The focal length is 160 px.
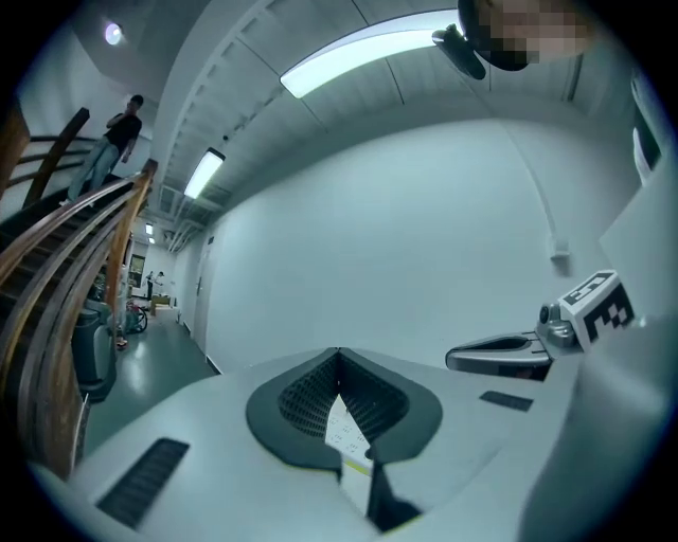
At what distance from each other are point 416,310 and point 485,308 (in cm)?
27.7

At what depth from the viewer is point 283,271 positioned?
110.0 cm

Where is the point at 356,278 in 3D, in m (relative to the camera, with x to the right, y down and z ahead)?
(0.087, 0.042, 0.794)

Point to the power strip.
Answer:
[341, 429]

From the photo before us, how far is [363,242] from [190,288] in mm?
3700

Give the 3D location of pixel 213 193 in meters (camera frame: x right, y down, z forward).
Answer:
(-2.159, -1.335, 2.177)

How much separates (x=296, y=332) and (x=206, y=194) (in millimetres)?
2887

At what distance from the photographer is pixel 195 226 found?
2688 mm

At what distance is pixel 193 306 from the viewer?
2.279 meters

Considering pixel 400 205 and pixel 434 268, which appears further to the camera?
pixel 400 205

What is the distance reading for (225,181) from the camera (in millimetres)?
1937

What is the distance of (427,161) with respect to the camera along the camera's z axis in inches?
28.06

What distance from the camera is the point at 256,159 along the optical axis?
1.586m

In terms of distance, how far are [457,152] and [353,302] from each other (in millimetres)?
986

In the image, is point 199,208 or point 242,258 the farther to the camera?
point 199,208

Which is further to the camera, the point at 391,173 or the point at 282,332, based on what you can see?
the point at 282,332

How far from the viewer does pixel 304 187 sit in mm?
1189

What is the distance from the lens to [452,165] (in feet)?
2.085
